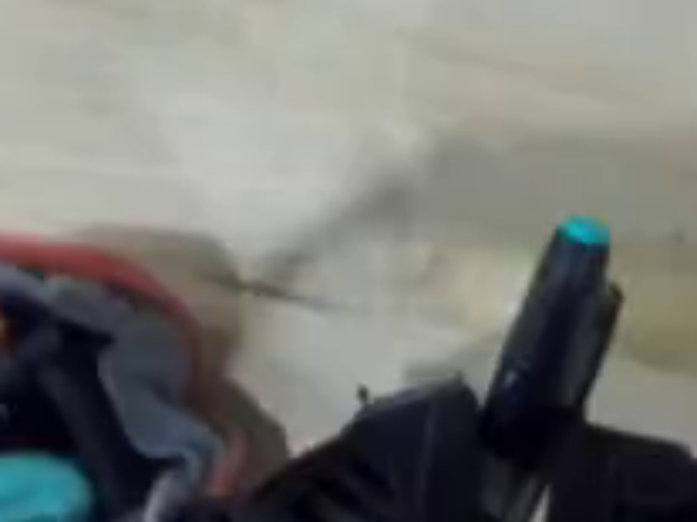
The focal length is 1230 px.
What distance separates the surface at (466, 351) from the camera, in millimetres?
~297 millimetres
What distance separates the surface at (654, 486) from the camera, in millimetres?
~161 millimetres
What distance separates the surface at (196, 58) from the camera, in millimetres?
~305 millimetres
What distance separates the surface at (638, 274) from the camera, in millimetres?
~293 millimetres
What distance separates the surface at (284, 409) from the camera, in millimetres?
~301 millimetres
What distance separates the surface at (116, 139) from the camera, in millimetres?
~307 millimetres
